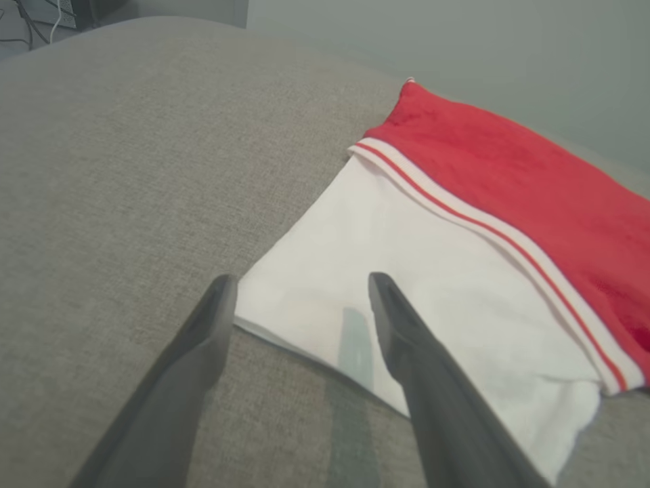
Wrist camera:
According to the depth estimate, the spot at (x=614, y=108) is 566 mm from the camera.
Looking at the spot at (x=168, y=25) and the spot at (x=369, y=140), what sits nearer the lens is the spot at (x=369, y=140).
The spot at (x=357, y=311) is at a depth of 127 mm.
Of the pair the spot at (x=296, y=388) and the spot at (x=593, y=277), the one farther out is the spot at (x=593, y=277).
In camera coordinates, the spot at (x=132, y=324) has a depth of 107 mm.
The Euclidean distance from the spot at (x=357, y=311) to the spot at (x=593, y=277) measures 119 mm.
